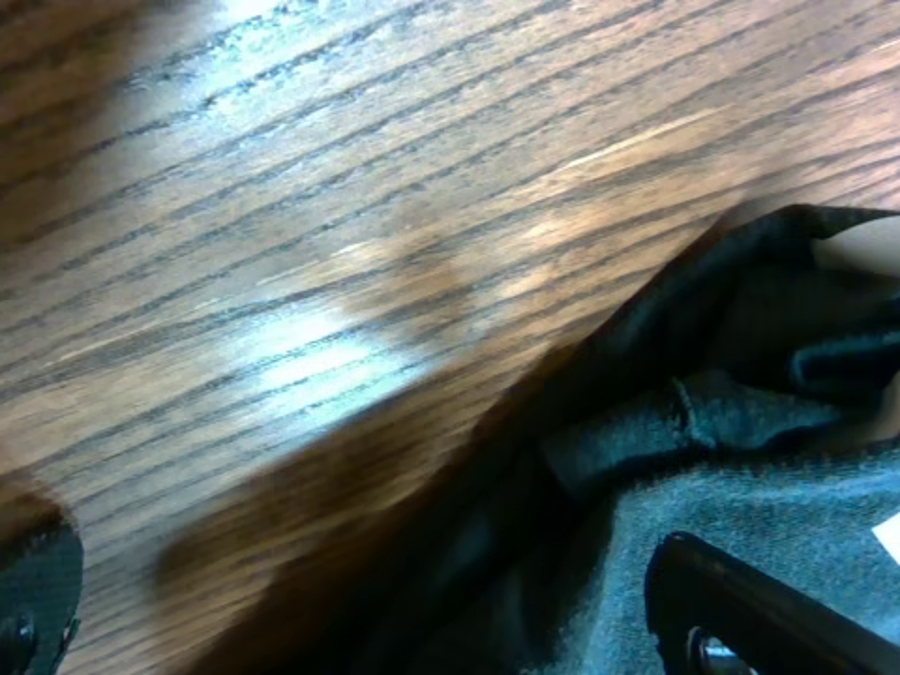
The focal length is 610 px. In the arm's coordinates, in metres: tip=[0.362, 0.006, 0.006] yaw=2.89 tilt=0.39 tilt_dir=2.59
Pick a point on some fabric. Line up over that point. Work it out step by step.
Fabric: pixel (687, 432)
Where the gripper would land: (321, 472)
Gap right in the picture ≈ 0.059 m
Gap up in the picture ≈ 0.010 m
Picture right, in the arm's axes = (cos(yaw), sin(yaw)) = (cos(2.89), sin(2.89)) = (-0.969, 0.249)
Picture up, in the arm's axes = (-sin(yaw), cos(yaw)) = (-0.249, -0.969)
Move = gap right × picture right + gap up × picture up = 0.059 × (-0.969, 0.249) + 0.010 × (-0.249, -0.969) = (-0.060, 0.005) m
New position = tip + move = (0.362, 0.006) + (-0.060, 0.005) = (0.302, 0.011) m
Distance to move = √((-0.060)² + 0.005²) = 0.060 m
Lined up before moving (within 0.02 m)? 0.060 ≥ 0.02, so no
